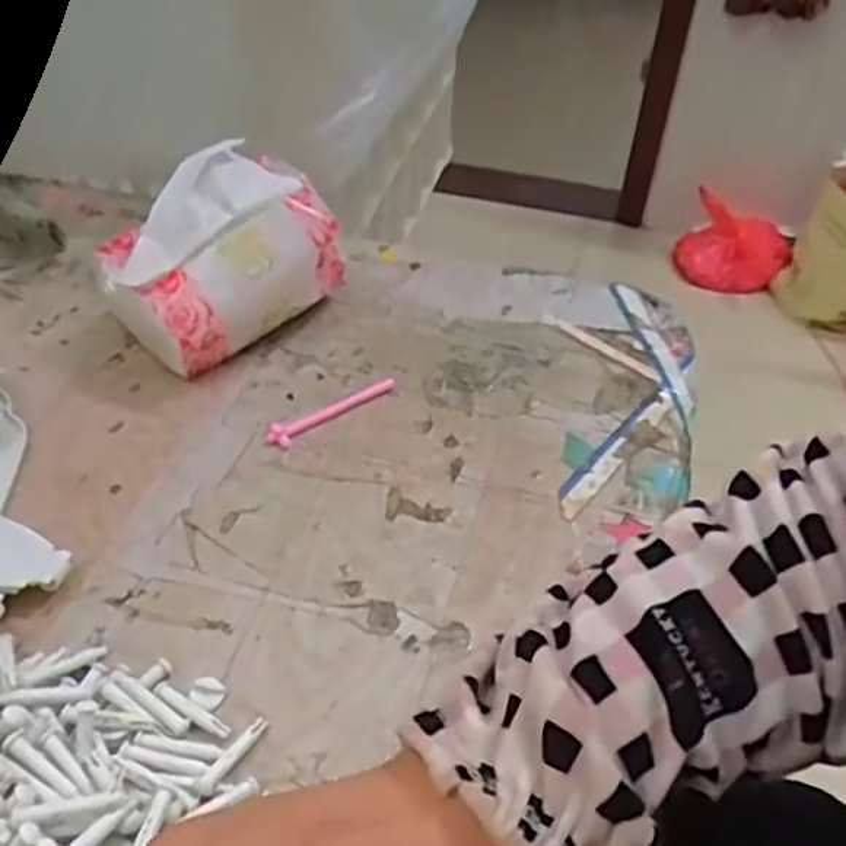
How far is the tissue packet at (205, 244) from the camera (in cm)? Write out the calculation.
Edges: (117, 318), (313, 188)
Physical size ~ 14.7 cm
Size in the image = sqrt((313 - 117)**2 + (318 - 188)**2) = 235 px
Focal length ~ 830 px
Depth = focal length * physical size / size in the image = 830 * 14.7 / 235 = 51.9 cm
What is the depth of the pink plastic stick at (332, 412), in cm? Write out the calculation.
Edges: (265, 439), (392, 389)
Physical size ~ 8.0 cm
Size in the image = sqrt((392 - 265)**2 + (439 - 389)**2) = 136 px
Depth = focal length * physical size / size in the image = 830 * 8.0 / 136 = 48.8 cm
